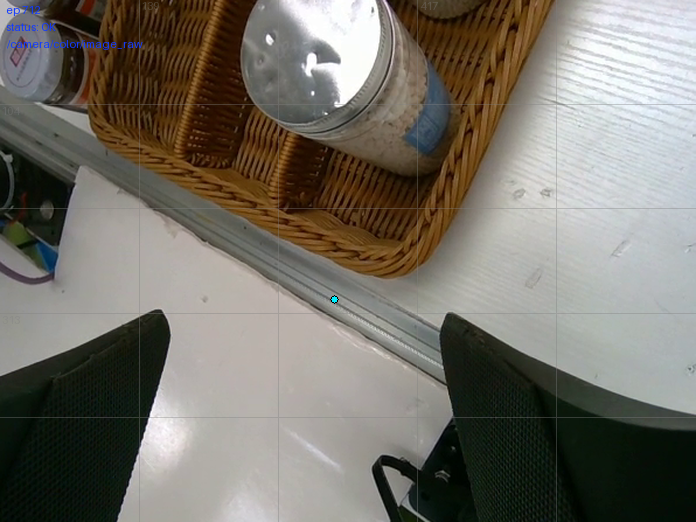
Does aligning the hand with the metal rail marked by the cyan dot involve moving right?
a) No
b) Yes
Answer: b
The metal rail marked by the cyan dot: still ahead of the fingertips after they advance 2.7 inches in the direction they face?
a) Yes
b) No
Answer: a
